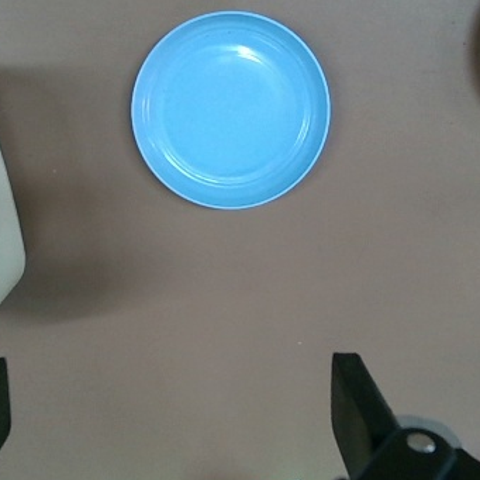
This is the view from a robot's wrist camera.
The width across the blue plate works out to 20.0 cm.
